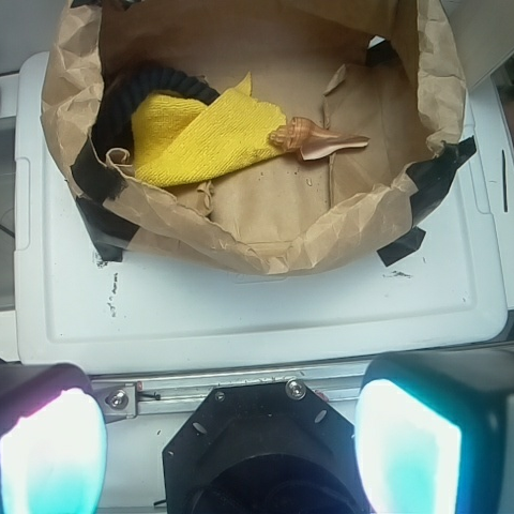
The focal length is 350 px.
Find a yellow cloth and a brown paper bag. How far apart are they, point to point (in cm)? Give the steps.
Yellow cloth: pixel (190, 141), depth ≈ 28.9 cm
Brown paper bag: pixel (275, 216), depth ≈ 29.4 cm
Gap in the image plane ≈ 9.4 cm
Depth gap = 29.4 − 28.9 = 0.5 cm
Distance = √(gap in the image plane² + depth gap²) = √(9.4² + 0.5²) = 9.4 cm
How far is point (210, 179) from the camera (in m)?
0.297
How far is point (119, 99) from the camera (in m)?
0.282
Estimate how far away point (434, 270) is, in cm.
29.4
